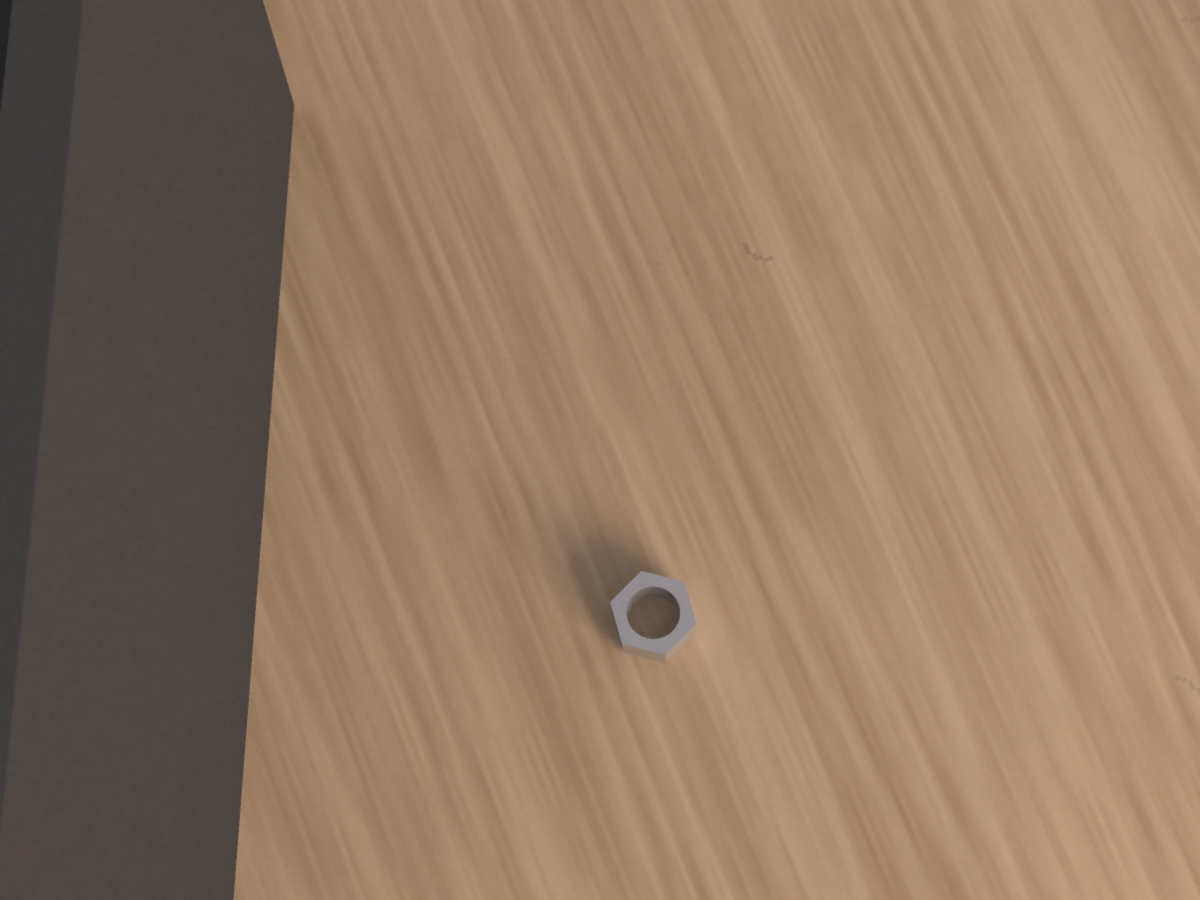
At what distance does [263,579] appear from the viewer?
0.49 m

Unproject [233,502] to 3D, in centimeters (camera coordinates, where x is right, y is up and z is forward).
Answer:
(-5.8, -0.8, 46.1)

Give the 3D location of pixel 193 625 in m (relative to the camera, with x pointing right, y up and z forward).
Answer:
(-0.060, -0.026, 0.426)

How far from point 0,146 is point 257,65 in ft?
0.47

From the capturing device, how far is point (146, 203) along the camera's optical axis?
0.38 metres

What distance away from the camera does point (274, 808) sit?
479 mm

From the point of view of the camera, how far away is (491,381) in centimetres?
50.0

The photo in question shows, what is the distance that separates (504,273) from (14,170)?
183mm

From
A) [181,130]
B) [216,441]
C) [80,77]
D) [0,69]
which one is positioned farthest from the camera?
[0,69]

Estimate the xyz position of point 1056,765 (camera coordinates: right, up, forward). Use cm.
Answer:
(7.5, -5.2, 47.9)

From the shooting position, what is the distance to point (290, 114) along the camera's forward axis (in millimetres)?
510

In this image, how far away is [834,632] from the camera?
0.49m

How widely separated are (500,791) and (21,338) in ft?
0.58

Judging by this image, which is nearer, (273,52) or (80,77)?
(80,77)

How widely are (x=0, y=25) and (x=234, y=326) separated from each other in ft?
0.21

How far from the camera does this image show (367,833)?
0.48 meters

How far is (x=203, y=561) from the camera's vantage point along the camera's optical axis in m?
0.43

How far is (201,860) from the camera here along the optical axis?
441mm

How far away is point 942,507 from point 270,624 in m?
0.12

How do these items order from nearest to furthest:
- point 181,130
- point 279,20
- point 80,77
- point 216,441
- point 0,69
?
point 80,77, point 181,130, point 216,441, point 0,69, point 279,20

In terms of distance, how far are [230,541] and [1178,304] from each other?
169mm

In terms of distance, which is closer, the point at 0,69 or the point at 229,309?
the point at 229,309

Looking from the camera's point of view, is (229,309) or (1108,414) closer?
(229,309)
